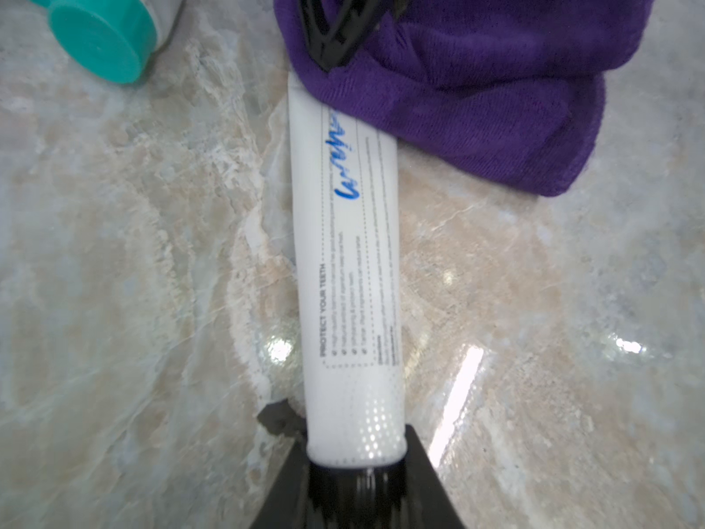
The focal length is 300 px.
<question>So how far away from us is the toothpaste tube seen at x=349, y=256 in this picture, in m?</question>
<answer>0.097 m</answer>
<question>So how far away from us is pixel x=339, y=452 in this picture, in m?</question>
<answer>0.075 m</answer>
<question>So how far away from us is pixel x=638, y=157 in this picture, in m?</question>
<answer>0.141 m</answer>
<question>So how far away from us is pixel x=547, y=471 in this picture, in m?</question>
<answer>0.103 m</answer>
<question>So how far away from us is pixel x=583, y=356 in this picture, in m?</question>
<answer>0.115 m</answer>
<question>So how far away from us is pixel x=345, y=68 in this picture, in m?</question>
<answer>0.119 m</answer>
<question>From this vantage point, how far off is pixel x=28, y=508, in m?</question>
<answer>0.090 m</answer>
